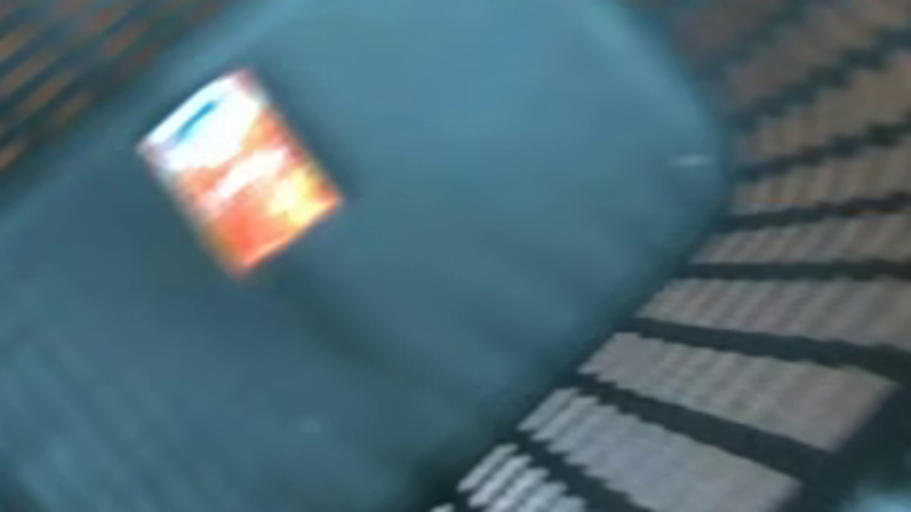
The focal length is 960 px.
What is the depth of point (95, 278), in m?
0.42
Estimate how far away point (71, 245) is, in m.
0.42
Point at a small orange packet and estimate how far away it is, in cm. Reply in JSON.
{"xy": [236, 172], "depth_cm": 43.2}
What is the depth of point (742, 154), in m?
0.46
